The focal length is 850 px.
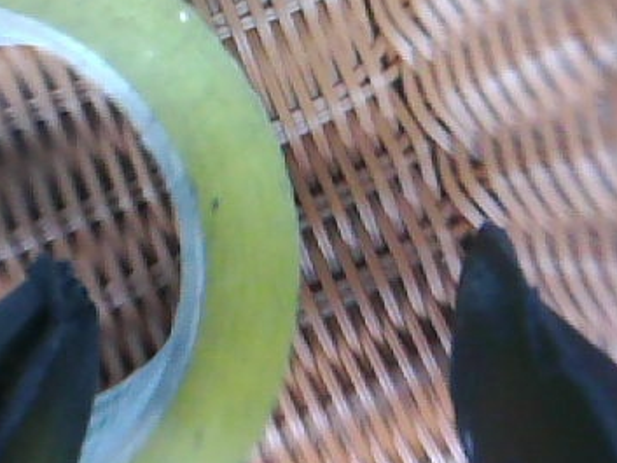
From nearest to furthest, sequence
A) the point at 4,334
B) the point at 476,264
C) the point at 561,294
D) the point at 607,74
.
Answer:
1. the point at 4,334
2. the point at 476,264
3. the point at 607,74
4. the point at 561,294

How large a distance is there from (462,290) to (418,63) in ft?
0.225

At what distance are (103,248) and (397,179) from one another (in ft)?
0.213

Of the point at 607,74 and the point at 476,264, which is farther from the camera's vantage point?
the point at 607,74

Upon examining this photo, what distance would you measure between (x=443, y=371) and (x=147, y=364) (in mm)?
63

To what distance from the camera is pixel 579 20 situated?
0.139 meters

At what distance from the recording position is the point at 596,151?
148 millimetres

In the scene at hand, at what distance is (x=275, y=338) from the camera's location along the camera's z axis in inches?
5.28

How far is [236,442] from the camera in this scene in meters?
0.137

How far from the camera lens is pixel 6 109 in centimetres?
17.9

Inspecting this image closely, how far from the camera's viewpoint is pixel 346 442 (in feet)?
0.632

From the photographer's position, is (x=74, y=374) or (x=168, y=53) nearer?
(x=74, y=374)

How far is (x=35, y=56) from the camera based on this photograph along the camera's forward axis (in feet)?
0.581

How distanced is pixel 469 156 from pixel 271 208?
2.43 inches

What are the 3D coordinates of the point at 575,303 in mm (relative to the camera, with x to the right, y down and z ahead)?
(52, 14, 171)

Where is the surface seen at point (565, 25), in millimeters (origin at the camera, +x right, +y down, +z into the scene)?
(43, -34, 142)

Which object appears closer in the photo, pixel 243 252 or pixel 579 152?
pixel 243 252

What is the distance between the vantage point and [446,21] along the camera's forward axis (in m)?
0.164

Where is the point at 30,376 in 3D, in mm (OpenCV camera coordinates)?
(-30, 15, 94)

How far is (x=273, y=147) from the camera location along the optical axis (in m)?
0.130

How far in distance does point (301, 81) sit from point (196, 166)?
0.194ft

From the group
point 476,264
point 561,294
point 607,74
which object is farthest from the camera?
point 561,294

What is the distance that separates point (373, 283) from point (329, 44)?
0.053 meters
